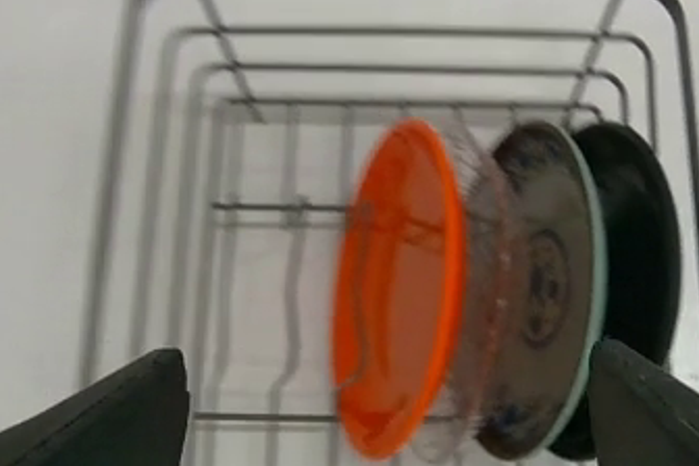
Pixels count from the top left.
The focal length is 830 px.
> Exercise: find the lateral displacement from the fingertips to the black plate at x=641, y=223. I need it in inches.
3.6 inches right.
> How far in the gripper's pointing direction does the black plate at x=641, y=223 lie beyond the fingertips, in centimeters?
Approximately 12.9 centimeters.
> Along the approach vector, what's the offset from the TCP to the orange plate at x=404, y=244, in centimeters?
Approximately 16.4 centimeters.
